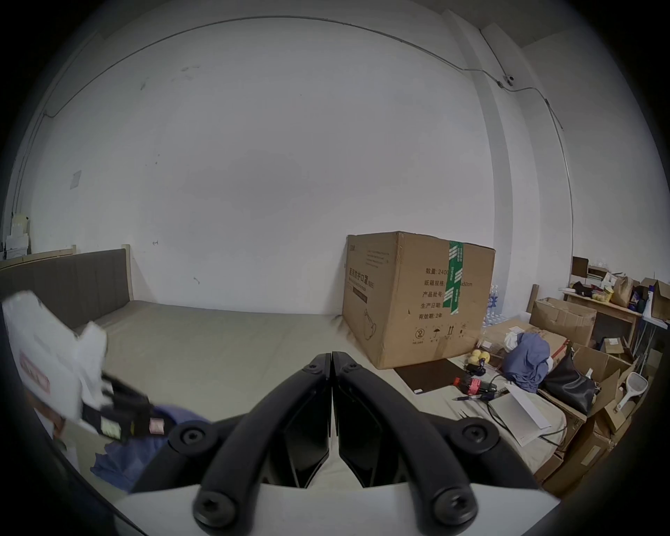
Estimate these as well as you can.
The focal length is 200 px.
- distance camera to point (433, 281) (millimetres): 650
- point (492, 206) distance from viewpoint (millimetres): 1460
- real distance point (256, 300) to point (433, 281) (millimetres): 966
